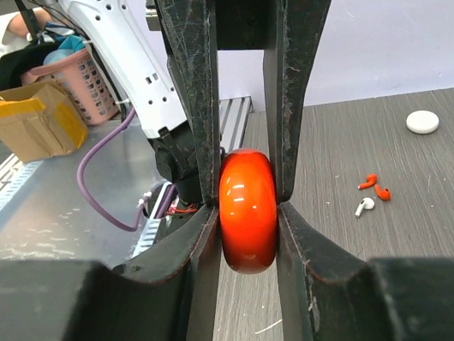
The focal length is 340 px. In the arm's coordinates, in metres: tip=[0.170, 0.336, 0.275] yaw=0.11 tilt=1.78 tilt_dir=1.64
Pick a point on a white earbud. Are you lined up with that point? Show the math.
White earbud: at (367, 204)
Going straight down, the gripper lands at: (248, 205)
Gap right in the picture ≈ 0.119 m
Gap up in the picture ≈ 0.222 m
Picture right, in the arm's axes = (cos(yaw), sin(yaw)) = (cos(0.11), sin(0.11)) = (0.994, 0.110)
Picture up, in the arm's axes = (-sin(yaw), cos(yaw)) = (-0.110, 0.994)
Move = gap right × picture right + gap up × picture up = 0.119 × (0.994, 0.110) + 0.222 × (-0.110, 0.994) = (0.094, 0.234) m
New position = tip + move = (0.170, 0.336) + (0.094, 0.234) = (0.264, 0.570) m
Length of the move = √(0.094² + 0.234²) = 0.252 m
Lined up (within 0.02 m)? 0.252 ≥ 0.02, so no
